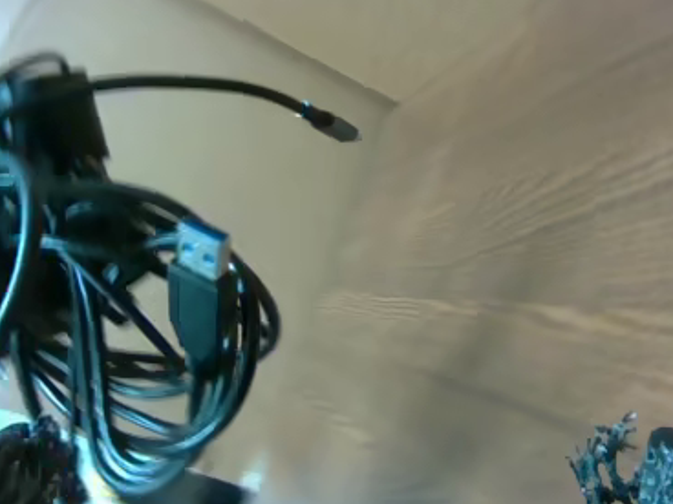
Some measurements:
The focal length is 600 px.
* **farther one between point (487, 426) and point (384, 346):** Point (384, 346).
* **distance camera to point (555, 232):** 460 mm.
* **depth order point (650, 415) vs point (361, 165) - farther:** Point (361, 165).
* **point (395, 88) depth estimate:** 1059 mm.
